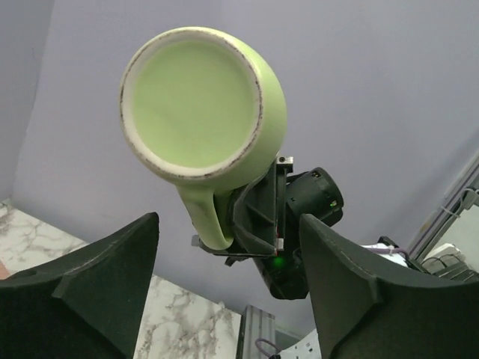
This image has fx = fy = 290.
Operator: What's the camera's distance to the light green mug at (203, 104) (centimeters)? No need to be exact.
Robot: 11
